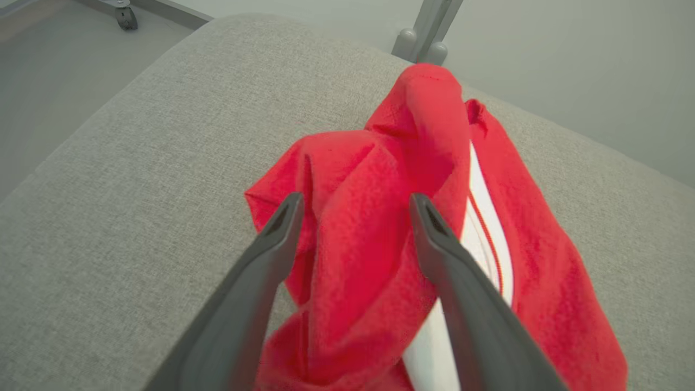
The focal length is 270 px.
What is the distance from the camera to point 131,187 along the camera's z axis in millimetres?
149

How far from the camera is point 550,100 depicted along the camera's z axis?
0.498 m

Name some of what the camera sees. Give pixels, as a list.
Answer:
- garment (424, 120)

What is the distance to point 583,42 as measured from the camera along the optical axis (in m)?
0.404

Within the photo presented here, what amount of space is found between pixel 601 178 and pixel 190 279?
0.936 feet

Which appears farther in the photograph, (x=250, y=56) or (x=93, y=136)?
(x=250, y=56)

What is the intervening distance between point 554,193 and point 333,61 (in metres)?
0.191

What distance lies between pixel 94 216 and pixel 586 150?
1.137 feet

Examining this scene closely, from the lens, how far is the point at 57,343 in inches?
4.42

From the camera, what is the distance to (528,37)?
0.430 meters

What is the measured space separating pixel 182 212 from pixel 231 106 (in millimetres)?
79

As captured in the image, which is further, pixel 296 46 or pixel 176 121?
pixel 296 46

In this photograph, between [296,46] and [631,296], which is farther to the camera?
[296,46]

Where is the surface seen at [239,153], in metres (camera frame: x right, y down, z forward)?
(-0.065, -0.021, 0.164)

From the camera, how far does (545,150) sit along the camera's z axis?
0.202 metres

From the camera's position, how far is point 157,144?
0.164m

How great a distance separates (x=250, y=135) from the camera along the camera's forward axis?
17.2 centimetres

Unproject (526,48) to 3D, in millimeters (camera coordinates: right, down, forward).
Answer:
(309, -239, 443)
